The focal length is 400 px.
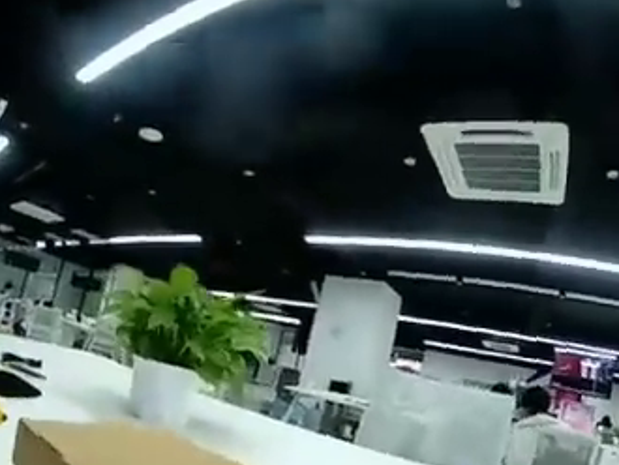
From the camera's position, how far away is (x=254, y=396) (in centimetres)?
539.6

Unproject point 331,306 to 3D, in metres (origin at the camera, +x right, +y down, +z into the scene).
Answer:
(0.337, 1.114, 5.944)

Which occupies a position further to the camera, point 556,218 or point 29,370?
point 556,218

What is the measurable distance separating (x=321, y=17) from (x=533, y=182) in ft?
5.79

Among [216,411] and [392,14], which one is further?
[392,14]

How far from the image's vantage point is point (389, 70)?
7.307 ft

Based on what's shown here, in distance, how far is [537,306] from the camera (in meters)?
5.09

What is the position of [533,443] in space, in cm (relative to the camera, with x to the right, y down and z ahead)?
(137.3, 109.8, 179.0)

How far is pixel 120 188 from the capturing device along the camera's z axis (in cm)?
439.2

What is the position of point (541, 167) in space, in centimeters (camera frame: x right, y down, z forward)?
(157.1, -51.5, 233.1)

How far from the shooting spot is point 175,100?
284.5cm

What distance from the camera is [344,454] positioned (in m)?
0.87

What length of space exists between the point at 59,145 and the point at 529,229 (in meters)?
4.74

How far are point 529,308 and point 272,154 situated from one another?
433.9 cm

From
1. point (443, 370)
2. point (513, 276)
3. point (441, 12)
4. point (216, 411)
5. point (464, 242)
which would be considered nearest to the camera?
point (216, 411)

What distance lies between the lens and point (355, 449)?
972mm

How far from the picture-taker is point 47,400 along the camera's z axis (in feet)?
1.88

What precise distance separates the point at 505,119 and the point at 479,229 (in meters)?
1.56

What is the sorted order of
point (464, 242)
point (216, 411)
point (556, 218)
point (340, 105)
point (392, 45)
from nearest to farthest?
point (216, 411) → point (392, 45) → point (340, 105) → point (556, 218) → point (464, 242)

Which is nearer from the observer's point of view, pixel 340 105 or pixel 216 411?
pixel 216 411

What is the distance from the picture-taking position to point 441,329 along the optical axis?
5.80 metres

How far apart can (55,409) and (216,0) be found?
1.92 metres

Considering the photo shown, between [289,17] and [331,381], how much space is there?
189.29 inches
